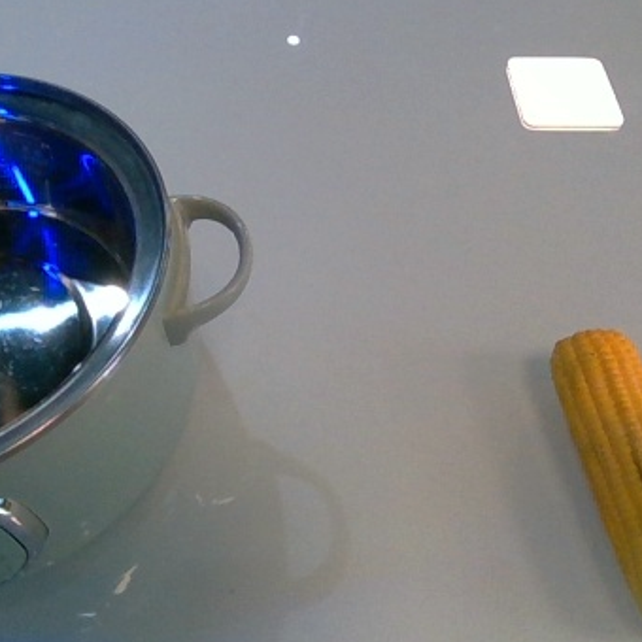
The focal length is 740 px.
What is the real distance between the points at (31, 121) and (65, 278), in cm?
9.3
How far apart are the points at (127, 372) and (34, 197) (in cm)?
13.2
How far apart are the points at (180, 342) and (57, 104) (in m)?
0.154
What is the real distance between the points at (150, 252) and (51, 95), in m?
0.128
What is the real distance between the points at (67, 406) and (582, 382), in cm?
27.7
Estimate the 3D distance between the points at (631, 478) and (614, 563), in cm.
4.3
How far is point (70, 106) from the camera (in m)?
0.400
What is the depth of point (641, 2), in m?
1.130
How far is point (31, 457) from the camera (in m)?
0.276
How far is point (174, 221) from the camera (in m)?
0.349
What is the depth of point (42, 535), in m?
0.322
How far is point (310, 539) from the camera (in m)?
0.405
